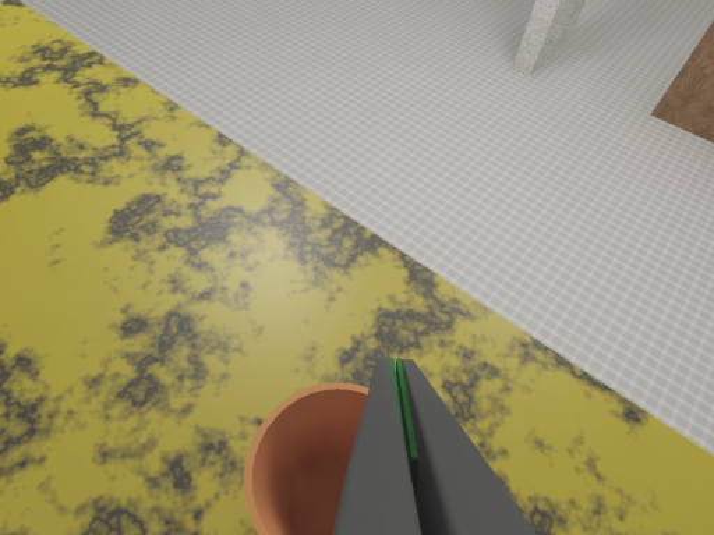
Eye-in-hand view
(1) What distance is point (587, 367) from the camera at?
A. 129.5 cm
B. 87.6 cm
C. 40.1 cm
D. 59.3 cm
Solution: A. 129.5 cm
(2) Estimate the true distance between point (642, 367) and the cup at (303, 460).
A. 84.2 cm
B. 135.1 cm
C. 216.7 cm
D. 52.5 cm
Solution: B. 135.1 cm
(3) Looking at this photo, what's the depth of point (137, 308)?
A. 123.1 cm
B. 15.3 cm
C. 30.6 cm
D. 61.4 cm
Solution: C. 30.6 cm
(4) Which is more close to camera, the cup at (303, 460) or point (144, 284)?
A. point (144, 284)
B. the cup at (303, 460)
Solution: B. the cup at (303, 460)
